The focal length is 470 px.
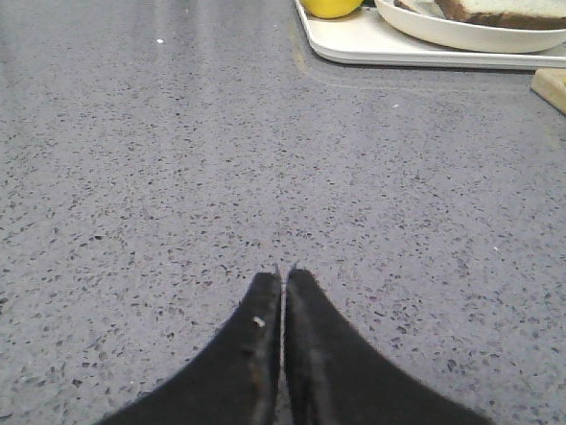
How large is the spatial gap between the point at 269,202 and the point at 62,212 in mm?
92

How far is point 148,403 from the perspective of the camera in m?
0.067

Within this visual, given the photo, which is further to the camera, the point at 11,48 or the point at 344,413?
the point at 11,48

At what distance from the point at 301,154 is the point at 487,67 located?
0.745ft

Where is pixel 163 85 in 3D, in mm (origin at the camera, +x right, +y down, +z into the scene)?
(-85, -90, 330)

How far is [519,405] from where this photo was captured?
14.9 centimetres

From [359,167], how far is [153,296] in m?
0.134

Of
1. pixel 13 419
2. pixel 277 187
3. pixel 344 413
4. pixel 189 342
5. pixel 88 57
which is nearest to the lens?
pixel 344 413

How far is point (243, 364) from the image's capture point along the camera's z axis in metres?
0.078

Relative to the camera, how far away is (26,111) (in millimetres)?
285

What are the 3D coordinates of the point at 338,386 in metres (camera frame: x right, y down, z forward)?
(0.008, 0.026, 0.071)

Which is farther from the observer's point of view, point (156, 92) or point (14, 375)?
point (156, 92)

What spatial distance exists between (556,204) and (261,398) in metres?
0.223

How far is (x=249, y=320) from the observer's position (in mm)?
95

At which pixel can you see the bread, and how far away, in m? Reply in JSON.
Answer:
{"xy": [507, 3], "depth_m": 0.410}

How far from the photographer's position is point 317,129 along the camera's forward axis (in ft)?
0.958

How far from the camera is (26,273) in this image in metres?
0.179

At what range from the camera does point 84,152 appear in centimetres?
25.2
